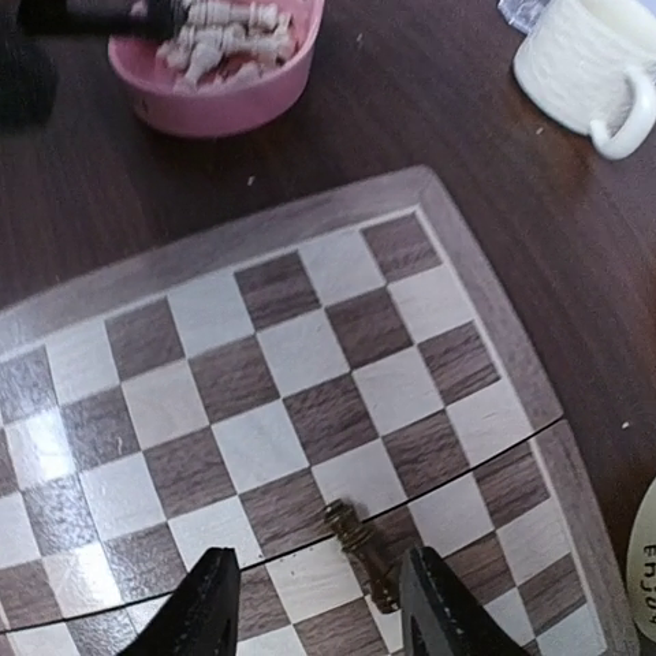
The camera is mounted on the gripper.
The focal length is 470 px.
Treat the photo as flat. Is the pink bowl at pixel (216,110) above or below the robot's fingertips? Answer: In the photo, the pink bowl at pixel (216,110) is above the robot's fingertips.
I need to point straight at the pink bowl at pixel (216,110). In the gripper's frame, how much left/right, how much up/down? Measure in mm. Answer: Shift 54 mm to the left and 101 mm up.
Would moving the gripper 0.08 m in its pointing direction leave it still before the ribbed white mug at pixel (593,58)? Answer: Yes.
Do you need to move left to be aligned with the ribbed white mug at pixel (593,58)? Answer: No.
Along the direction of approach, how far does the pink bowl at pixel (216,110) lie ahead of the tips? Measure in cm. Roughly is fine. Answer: The pink bowl at pixel (216,110): 19 cm.
